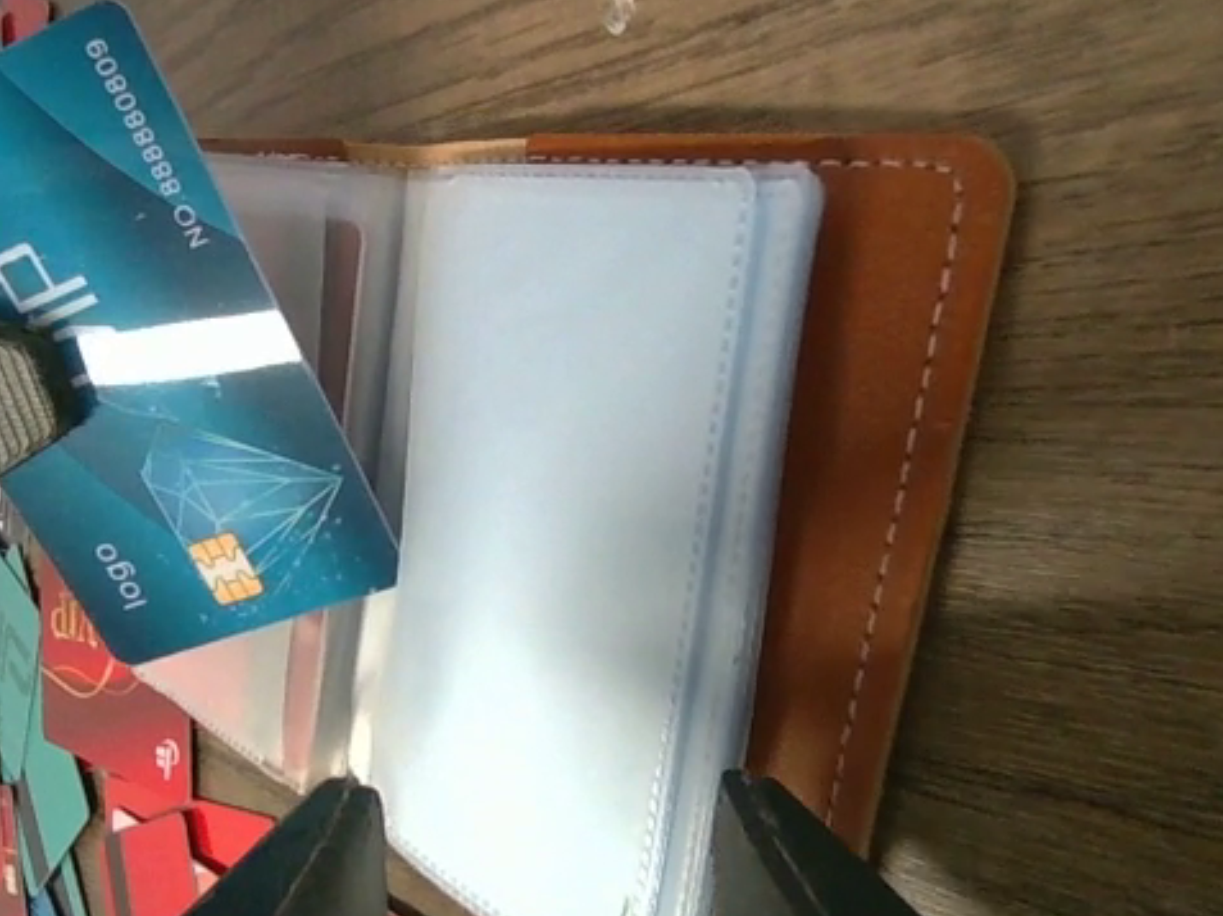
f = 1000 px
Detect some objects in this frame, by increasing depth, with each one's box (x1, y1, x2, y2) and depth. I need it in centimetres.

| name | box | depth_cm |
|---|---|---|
| brown leather card holder | [208, 133, 1013, 852] | 9.3 |
| red plastic card | [36, 557, 192, 811] | 24.3 |

